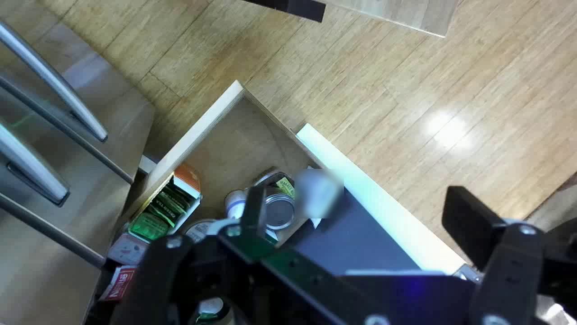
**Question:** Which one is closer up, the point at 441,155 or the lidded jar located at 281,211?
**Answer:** The lidded jar located at 281,211 is the nearer one.

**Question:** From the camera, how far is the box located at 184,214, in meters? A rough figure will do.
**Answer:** 0.68 m, roughly.

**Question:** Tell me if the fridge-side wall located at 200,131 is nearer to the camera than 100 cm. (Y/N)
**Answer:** Y

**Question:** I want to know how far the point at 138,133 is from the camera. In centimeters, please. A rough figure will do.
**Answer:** Somewhere near 85 cm.

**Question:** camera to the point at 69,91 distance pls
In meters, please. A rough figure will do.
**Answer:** I'd say 0.61 m.

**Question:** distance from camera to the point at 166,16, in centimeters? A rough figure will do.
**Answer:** That's 110 cm.

